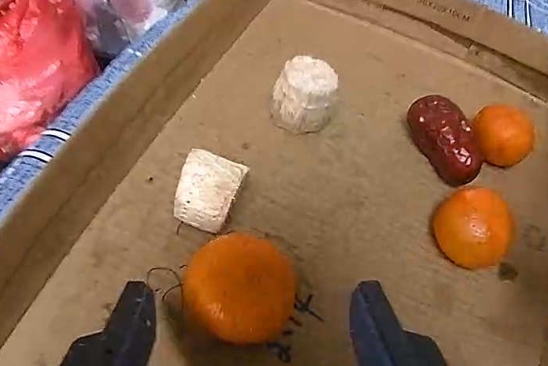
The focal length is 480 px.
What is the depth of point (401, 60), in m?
0.267
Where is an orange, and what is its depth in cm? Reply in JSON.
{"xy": [236, 283], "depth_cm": 14.2}
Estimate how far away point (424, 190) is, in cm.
20.8
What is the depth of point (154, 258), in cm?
17.6
